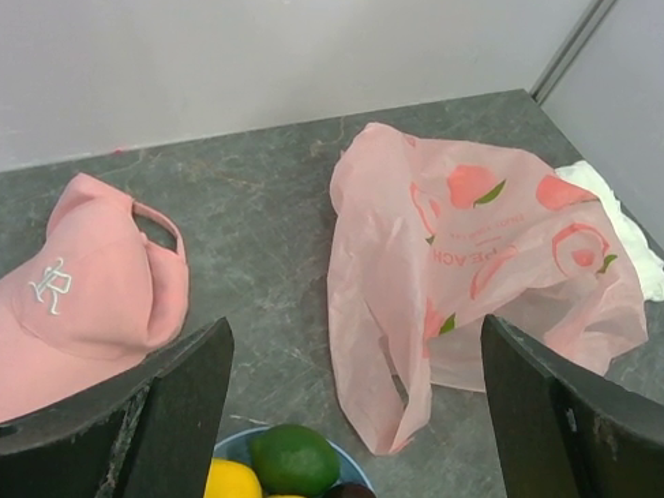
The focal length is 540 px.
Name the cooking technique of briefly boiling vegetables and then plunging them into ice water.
Blanching
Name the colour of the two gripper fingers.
Black
Which way to the pink cap at [67, 295] from the tool tip, left or right?
Left.
gripper pushed 50 millimeters where it points... still short of the green round fruit at [295, 457]? Reply YES or NO.
YES.
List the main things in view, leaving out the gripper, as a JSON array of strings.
["cap", "plastic bag", "crumpled white item", "bowl", "green fruit", "yellow fruit", "dark round item", "grey surface", "white wall"]
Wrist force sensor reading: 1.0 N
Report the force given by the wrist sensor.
1.0 N
How far is the pink cap at [67, 295] in front of your fingers, counting only the direction they point?
198 millimeters.
how far left-right is the green round fruit at [295, 457] relative to the hand
Left: 56 millimeters.
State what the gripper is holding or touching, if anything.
The gripper does not appear to be holding anything.
